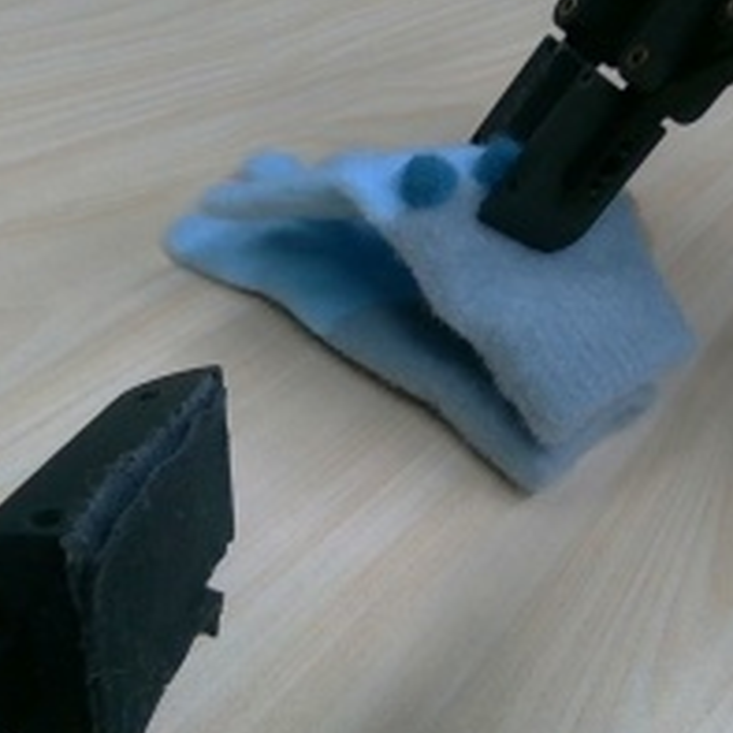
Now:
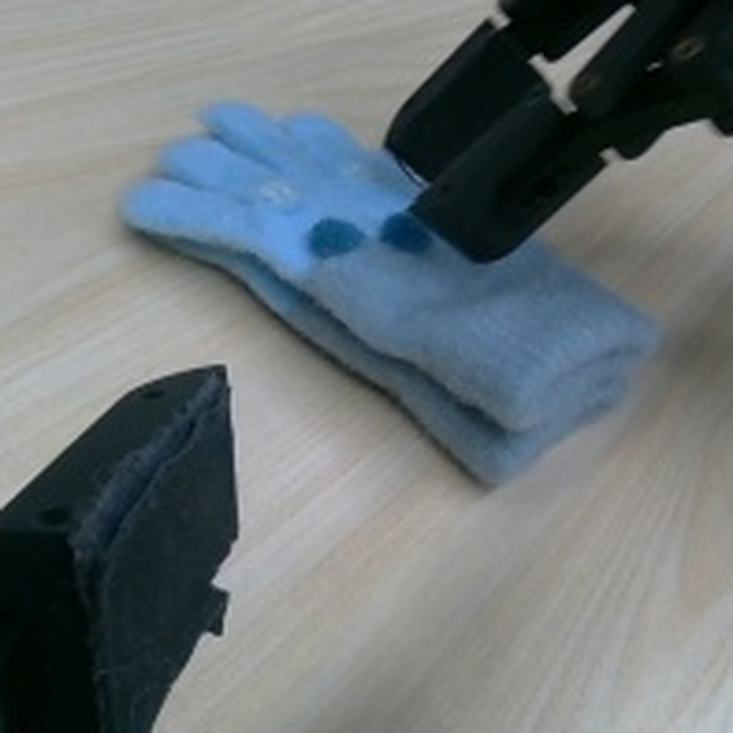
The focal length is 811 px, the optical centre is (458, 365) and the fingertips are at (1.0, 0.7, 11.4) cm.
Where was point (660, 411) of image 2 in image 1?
[687, 414]
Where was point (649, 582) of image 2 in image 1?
[682, 579]
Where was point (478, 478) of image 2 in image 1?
[516, 483]
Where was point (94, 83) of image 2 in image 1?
[134, 122]
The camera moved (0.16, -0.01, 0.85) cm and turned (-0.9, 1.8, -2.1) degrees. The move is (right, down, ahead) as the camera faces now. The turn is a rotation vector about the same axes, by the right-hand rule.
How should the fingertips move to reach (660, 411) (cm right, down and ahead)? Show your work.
Match in image 1: (687, 414)
Lens distortion: small
Without the rotation = (687, 414) rotated by (0.9, -1.8, 2.1) degrees = (658, 409)
Disparity in x = 658 - 660 = -2 px, too small to triangulate
Estimated depth ≈ 22.6 cm
Right of the camera = (x - centre x) · depth / focal length = (660 - 458) · 22.6 / 811 = 5.6 cm
Down from the camera = (y - centre y) · depth / focal length = (411 - 365) · 22.6 / 811 = 1.3 cm
From the fingertips = (right, down, depth) - fingertips = (5.6, 1.3, 22.6) - (1.0, 0.7, 11.4) = (4.6, 0.6, 11.2) cm
Between the fingers? no
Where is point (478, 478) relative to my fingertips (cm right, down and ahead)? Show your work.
Match in image 1: (516, 483)
Lens distortion: small
Without the rotation = (516, 483) rotated by (0.9, -1.8, 2.1) degrees = (486, 471)
Disparity in x = 486 - 478 = 8 px, too small to triangulate
Estimated depth ≈ 18.8 cm
Right of the camera = (x - centre x) · depth / focal length = (478 - 458) · 18.8 / 811 = 0.5 cm
Down from the camera = (y - centre y) · depth / focal length = (478 - 365) · 18.8 / 811 = 2.6 cm
From the fingertips = (right, down, depth) - fingertips = (0.5, 2.6, 18.8) - (1.0, 0.7, 11.4) = (-0.5, 1.9, 7.4) cm
Between the fingers? no
